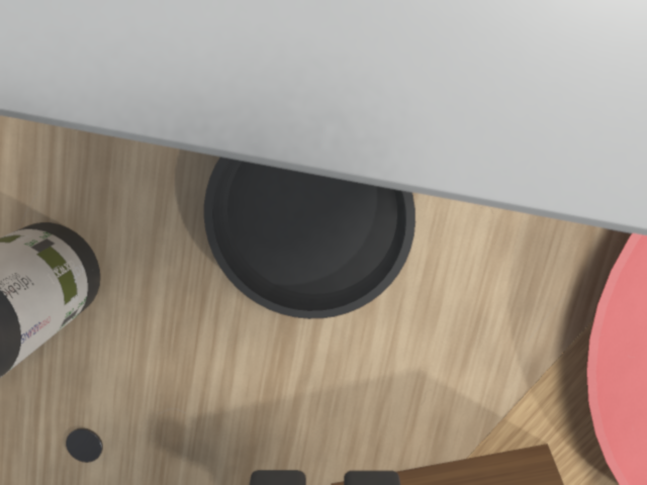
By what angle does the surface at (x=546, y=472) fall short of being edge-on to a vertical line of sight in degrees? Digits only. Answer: 0
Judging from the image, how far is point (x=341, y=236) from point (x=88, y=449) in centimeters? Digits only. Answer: 19
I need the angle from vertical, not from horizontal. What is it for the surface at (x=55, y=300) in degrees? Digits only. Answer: 0
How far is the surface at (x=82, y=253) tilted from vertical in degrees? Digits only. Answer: 0
